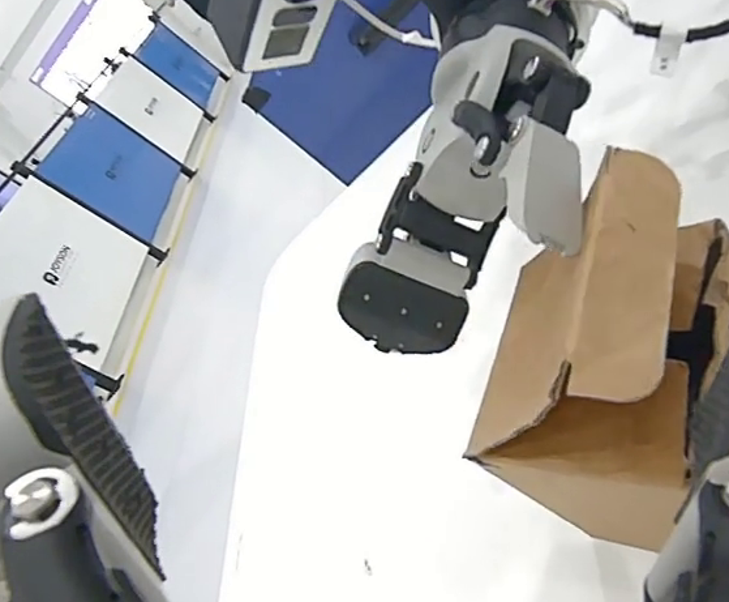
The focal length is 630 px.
How much farther point <314, 246> is than the carton located at <616, 387> from the camera: 0.494 meters.
Relative to the camera, point <622, 367> sits at a depth of 0.160 meters.
Measured point to point, the carton located at <616, 387> and point <314, 246> are 0.513 meters apart.
From point <622, 367> to point <118, 400> it is 3.875 meters.
Going straight from point <273, 361> to point <127, 119> covers 5.430 meters.
Point <273, 361> has a depth from the camera of 0.577 meters.
The estimated distance from point <651, 0> to point <243, 289> is 2.736 meters.
